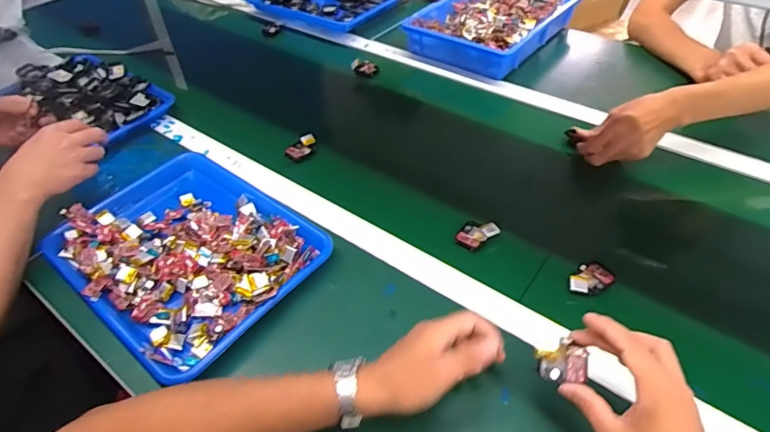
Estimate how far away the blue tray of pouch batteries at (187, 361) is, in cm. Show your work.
Endpoints: (146, 371), (311, 222)
Real size ≈ 30.0 cm
Apparent size = √((311 - 146)² + (371 - 222)²) = 222 px
Focal length ≈ 460 px
Distance = focal length × real size / apparent size = 460 × 30.0 / 222 = 62.2 cm
